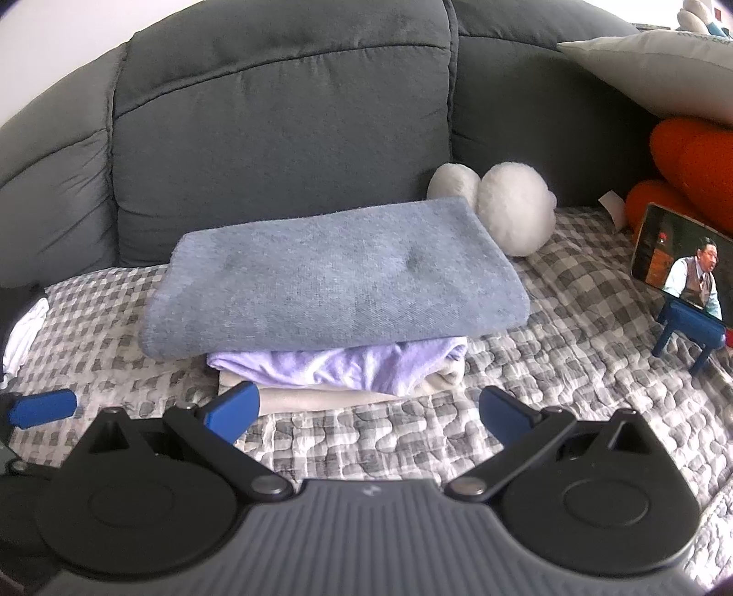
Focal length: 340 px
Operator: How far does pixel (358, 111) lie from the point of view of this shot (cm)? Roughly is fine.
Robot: Pixel (358, 111) is at a depth of 38 centimeters.
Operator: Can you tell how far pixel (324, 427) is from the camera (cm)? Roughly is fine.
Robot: In this image, the depth of pixel (324, 427) is roughly 25 centimeters.
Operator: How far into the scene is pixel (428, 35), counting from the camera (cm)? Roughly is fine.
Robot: Looking through the camera, pixel (428, 35) is about 36 centimeters away.
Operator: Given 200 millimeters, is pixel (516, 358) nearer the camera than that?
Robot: nope
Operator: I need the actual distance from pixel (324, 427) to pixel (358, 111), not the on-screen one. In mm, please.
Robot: distance from pixel (324, 427) to pixel (358, 111) is roughly 363 millimeters
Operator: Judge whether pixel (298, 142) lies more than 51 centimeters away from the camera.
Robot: nope
